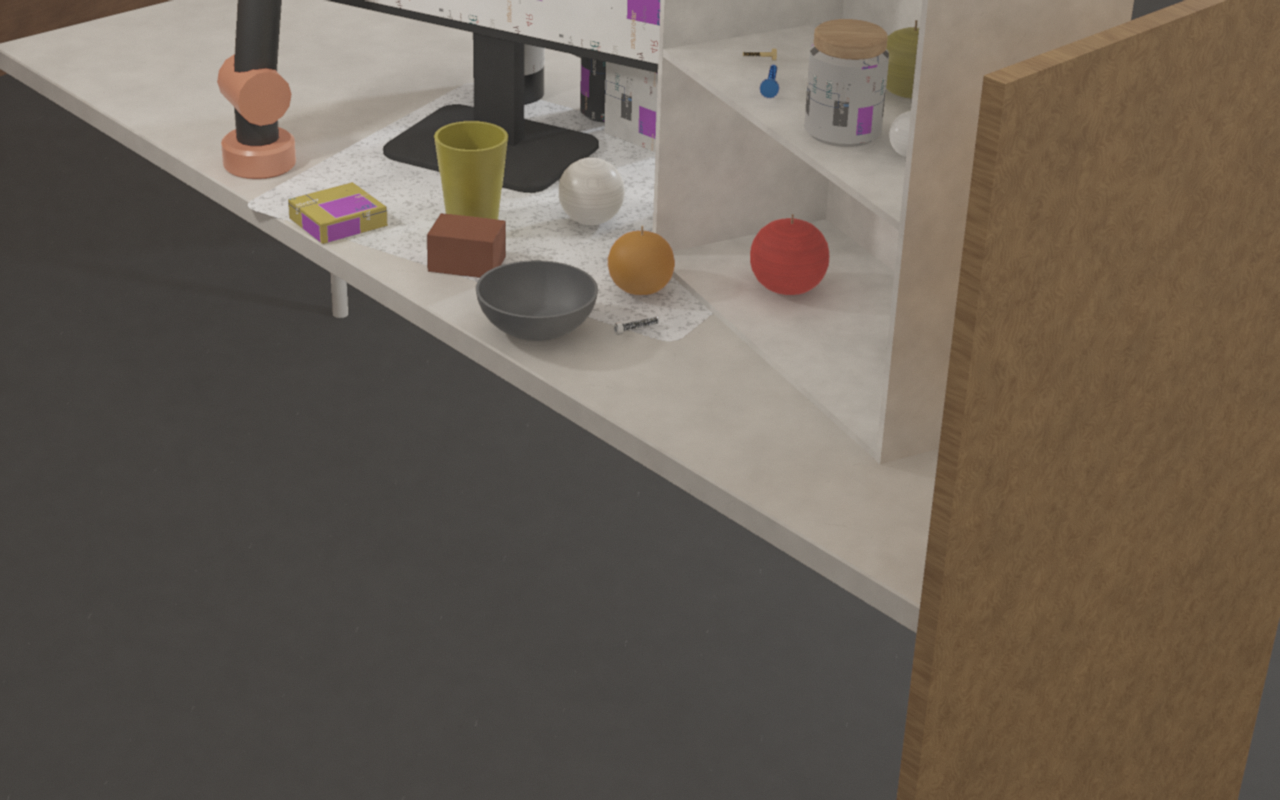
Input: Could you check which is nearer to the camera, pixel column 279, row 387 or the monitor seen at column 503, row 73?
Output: The monitor seen at column 503, row 73
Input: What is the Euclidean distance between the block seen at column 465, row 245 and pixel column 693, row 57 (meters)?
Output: Roughly 0.31 m
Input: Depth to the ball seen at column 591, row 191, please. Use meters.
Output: Roughly 2.29 m
